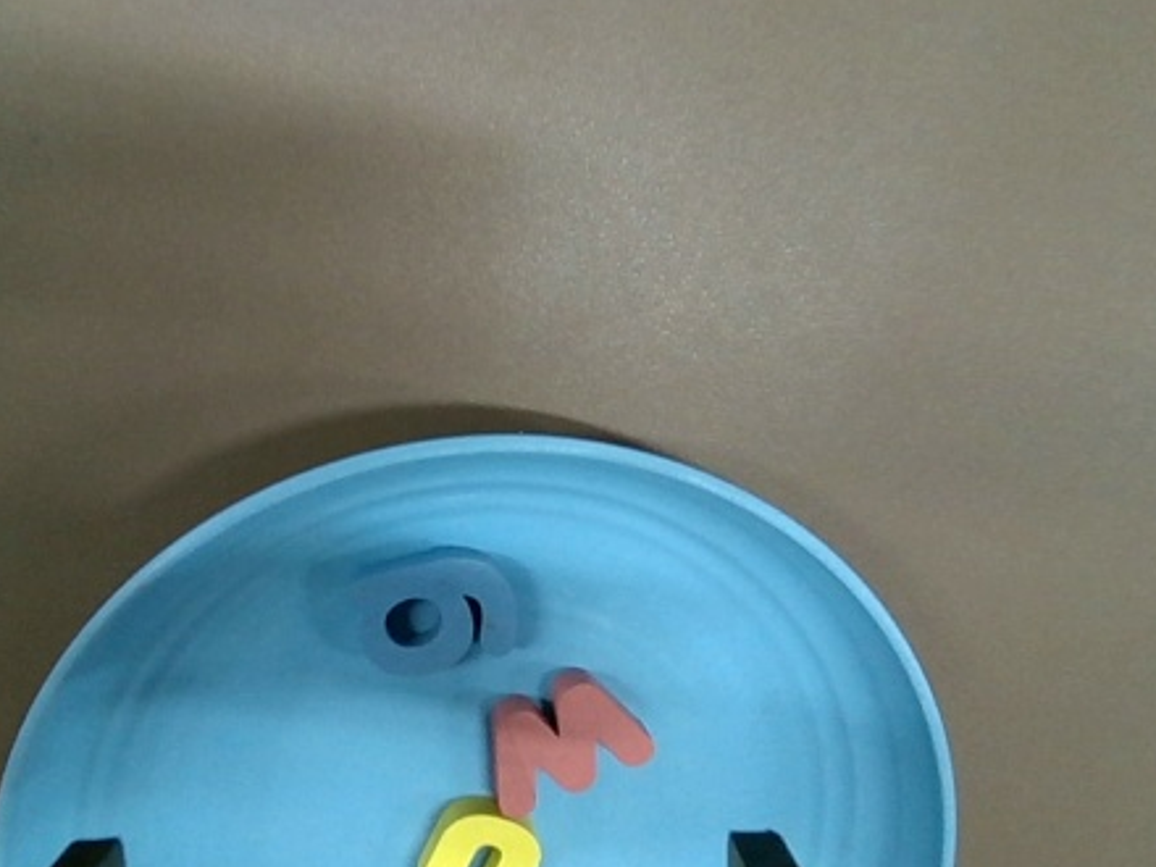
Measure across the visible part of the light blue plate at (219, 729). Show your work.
Real size ≈ 18.6 cm
Opposite edges: (9, 769), (949, 769)
Size in pixels = 949 − 9 = 940 px
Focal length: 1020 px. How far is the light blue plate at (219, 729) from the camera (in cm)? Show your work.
Depth = focal length × real size ÷ size in pixels = 1020 × 18.6 ÷ 940 = 20.2 cm
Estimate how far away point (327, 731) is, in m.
0.214
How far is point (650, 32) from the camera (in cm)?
19.2
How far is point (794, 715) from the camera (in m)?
0.222
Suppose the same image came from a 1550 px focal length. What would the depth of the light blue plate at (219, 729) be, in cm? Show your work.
Depth = focal length × real size ÷ size in pixels = 1550 × 18.6 ÷ 940 = 30.7 cm
